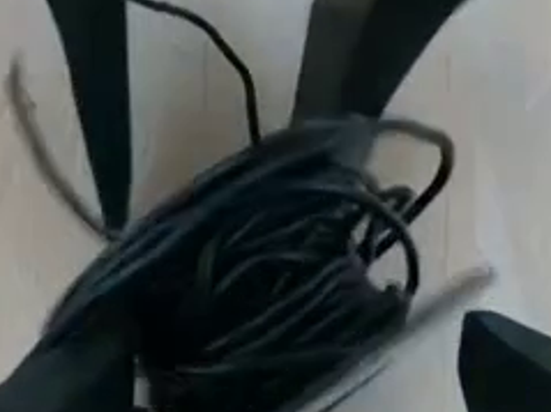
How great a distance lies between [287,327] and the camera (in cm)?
11.4

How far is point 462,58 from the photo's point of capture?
7.96 inches

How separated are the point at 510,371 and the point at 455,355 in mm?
75

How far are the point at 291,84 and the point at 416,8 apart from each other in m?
0.057

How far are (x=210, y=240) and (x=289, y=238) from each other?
1.2 cm

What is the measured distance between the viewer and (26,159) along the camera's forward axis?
0.171m

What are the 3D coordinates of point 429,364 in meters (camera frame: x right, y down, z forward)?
(0.033, 0.034, 0.162)

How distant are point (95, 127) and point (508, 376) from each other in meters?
0.088

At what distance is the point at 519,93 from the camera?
0.654 ft

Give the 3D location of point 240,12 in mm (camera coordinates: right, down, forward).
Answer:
(-10, -51, 200)

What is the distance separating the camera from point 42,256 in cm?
16.1

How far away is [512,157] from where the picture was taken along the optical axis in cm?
19.0

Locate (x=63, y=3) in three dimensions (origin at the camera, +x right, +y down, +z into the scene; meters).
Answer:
(-0.037, -0.035, 0.129)

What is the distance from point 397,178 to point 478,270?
0.029 m

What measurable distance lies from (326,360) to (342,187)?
0.089 ft

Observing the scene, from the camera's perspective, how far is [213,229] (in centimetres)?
11.3

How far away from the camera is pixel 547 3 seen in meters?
0.215

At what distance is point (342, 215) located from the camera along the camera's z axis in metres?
0.119
